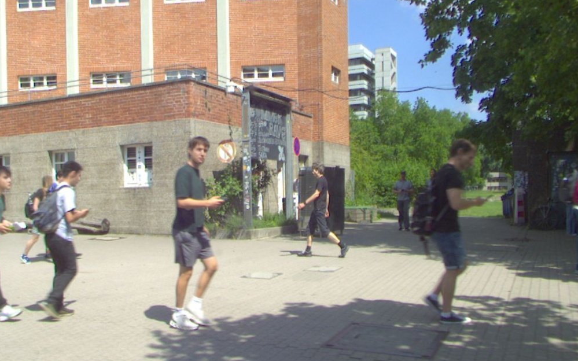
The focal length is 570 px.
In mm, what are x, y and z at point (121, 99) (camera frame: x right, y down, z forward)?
(-4862, -2284, 16070)

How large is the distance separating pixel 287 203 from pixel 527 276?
9.61 meters

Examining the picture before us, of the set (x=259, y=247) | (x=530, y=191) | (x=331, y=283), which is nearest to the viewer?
(x=331, y=283)

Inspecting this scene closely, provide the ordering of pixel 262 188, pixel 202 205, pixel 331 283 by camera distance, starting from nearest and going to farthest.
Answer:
pixel 202 205
pixel 331 283
pixel 262 188

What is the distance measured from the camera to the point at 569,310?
6377 millimetres

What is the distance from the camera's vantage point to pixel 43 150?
56.9 feet

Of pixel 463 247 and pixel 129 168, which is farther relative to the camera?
pixel 129 168

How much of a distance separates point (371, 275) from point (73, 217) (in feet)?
15.4

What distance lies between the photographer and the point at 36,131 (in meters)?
17.5

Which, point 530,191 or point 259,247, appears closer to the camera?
point 259,247

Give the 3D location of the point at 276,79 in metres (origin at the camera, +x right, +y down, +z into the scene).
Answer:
(-0.61, -4.05, 24.12)

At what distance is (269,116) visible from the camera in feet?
53.3

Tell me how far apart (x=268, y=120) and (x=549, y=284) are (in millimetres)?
9781

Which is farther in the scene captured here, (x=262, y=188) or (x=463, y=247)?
(x=262, y=188)

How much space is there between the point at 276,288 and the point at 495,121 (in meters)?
21.0

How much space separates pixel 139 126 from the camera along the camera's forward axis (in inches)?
623

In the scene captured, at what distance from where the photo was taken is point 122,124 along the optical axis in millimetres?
16125

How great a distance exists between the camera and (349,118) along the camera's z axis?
26.9 meters

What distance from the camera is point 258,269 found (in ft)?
31.4

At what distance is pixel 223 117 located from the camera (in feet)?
55.3

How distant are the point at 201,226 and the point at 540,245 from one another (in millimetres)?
10701

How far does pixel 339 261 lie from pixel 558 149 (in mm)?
11084

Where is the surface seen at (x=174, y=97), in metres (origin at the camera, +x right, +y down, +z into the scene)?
(-3.16, -2.19, 15.39)
